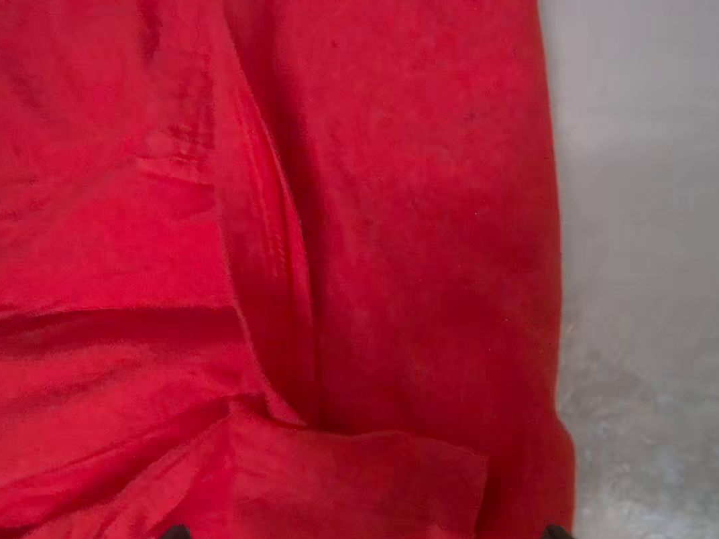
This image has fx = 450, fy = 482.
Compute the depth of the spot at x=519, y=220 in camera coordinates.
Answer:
Approx. 15.2 cm.
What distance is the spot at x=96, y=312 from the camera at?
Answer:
Approx. 17.9 cm.
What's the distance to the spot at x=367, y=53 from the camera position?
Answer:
Approx. 16.7 cm.
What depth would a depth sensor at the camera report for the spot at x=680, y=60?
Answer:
Approx. 15.9 cm.
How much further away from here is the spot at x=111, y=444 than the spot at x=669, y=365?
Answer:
Approx. 2.1 cm.
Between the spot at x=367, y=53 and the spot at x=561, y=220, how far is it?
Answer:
Approx. 8.8 cm.
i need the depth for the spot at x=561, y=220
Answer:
Approx. 15.7 cm.
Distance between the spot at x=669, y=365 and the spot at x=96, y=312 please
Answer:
Approx. 20.7 cm.
